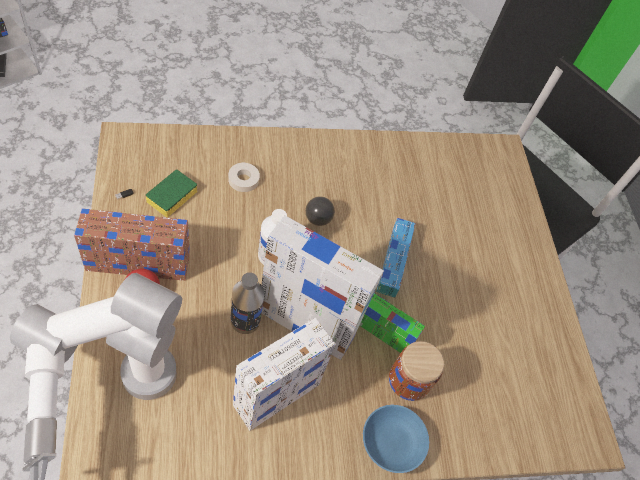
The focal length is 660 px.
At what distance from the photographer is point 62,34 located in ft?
9.88

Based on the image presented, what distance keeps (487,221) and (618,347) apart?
1.31 m

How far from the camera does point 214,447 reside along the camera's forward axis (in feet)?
3.96

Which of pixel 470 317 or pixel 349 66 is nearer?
pixel 470 317

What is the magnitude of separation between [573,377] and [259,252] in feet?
2.34

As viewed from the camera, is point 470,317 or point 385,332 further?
point 470,317

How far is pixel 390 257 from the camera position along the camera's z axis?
1.44m

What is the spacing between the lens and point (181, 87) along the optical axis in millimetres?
2941

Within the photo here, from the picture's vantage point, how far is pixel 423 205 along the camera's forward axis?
1.57m

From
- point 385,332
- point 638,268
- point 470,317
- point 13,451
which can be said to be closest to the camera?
point 385,332

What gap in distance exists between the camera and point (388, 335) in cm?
133.7

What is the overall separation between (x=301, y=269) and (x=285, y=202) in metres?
0.40

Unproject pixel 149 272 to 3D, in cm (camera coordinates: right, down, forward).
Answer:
(-34.0, 6.5, 131.0)

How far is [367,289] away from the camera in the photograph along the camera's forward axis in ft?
3.58

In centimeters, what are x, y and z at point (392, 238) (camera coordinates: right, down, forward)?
(16.1, -0.3, 146.3)

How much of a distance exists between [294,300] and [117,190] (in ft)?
1.70

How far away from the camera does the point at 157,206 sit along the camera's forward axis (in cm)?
144.3
